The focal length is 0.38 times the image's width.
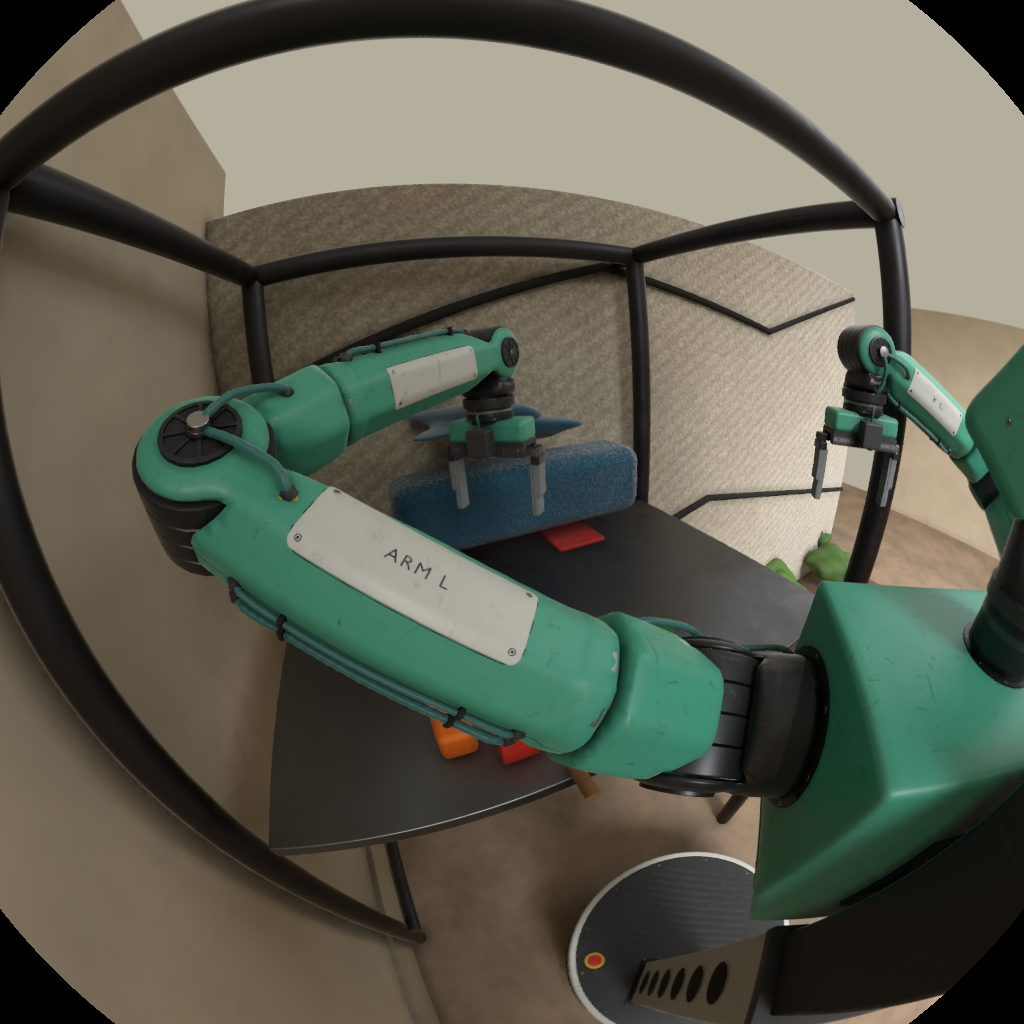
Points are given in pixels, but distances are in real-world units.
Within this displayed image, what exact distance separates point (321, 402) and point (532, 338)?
0.874 metres

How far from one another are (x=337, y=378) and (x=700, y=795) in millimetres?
417

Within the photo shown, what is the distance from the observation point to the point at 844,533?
260.9 centimetres

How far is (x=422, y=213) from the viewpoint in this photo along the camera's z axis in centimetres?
78.1

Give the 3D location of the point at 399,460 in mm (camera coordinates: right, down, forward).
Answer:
(-297, -136, 995)

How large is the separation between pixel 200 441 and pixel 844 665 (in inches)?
16.32

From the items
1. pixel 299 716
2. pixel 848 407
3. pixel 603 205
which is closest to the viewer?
pixel 848 407

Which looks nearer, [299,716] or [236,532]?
[236,532]

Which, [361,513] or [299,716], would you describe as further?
[299,716]

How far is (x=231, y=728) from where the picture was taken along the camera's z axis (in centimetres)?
49.1

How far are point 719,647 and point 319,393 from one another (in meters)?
0.348

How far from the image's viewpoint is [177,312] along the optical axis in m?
0.514

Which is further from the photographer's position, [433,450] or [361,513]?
[433,450]

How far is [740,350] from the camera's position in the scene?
1299mm

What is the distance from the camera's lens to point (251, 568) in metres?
0.175

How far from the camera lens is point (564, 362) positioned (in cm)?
106.6

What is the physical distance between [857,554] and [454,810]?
76.8 cm

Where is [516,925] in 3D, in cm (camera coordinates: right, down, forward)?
(1.4, 125.8, 70.7)

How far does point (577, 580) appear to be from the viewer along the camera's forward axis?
80.6 centimetres

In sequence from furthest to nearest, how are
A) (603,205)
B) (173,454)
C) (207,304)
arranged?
(603,205), (207,304), (173,454)

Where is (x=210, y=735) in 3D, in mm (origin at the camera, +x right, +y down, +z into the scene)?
(-479, 355, 417)

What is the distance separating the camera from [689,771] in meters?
0.197

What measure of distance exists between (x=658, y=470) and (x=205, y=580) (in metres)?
1.368
